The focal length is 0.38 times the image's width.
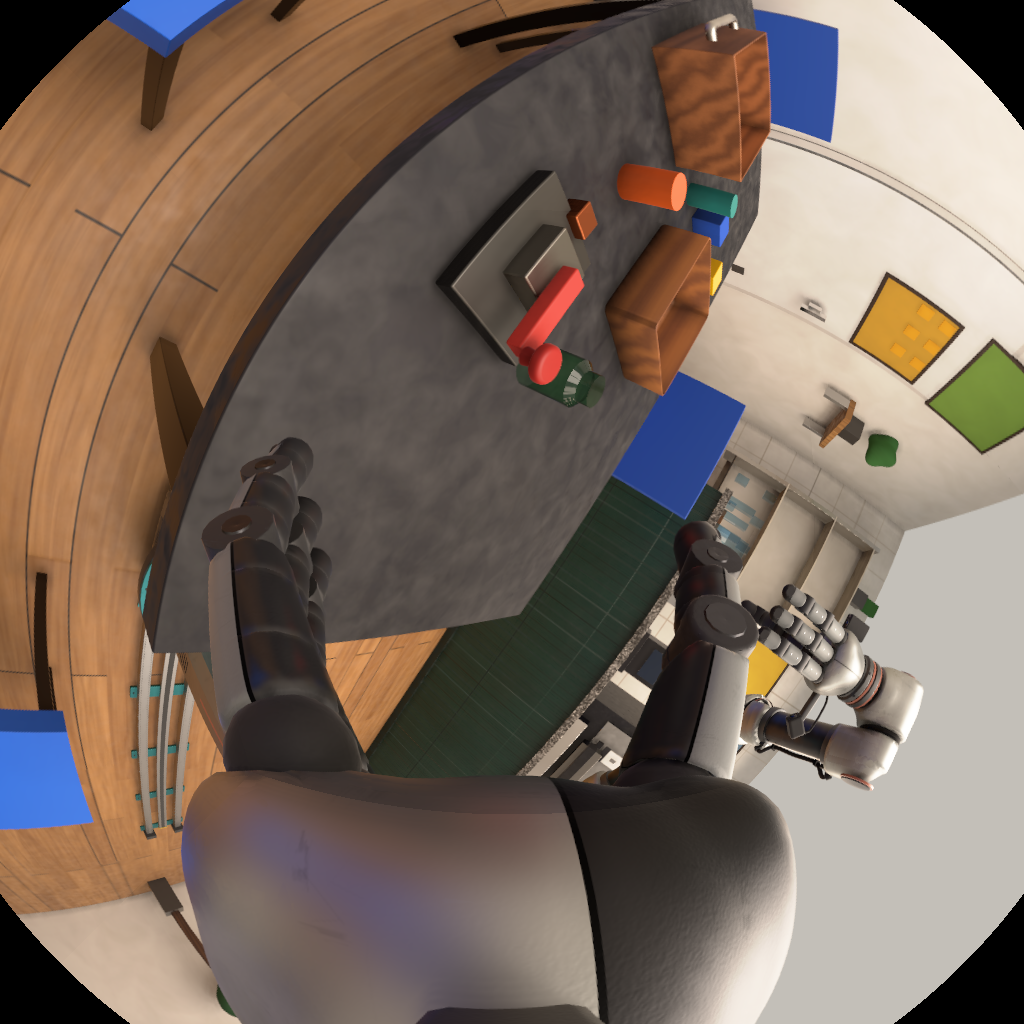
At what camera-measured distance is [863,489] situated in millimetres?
2545

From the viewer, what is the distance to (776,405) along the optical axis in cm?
264.1

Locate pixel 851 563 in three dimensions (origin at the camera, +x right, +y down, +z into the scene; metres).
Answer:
(3.112, 0.472, 2.541)

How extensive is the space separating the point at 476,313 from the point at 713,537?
210 millimetres

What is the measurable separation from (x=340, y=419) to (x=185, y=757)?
1897mm

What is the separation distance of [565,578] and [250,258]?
7.100 feet

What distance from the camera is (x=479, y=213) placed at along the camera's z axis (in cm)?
20.8

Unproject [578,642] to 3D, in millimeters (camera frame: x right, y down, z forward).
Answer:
(398, 781, 2192)

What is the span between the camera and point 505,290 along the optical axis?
0.25m

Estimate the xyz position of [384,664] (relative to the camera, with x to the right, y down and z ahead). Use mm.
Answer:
(-761, 911, 2092)

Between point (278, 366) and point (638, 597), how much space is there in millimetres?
2192

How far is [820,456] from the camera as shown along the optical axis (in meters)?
2.74

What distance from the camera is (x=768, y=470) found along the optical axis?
2819mm

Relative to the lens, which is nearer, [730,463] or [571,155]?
[571,155]

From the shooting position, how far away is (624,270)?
0.39 m

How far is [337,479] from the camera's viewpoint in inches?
9.93

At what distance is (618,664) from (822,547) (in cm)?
216.2

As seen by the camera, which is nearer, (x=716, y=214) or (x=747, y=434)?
(x=716, y=214)

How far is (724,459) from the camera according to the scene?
3307mm

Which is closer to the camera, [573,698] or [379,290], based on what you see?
[379,290]

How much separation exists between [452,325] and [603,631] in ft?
7.05

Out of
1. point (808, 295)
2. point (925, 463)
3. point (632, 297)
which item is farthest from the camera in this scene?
point (925, 463)

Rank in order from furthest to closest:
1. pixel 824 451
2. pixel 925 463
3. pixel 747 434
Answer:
pixel 747 434 → pixel 824 451 → pixel 925 463
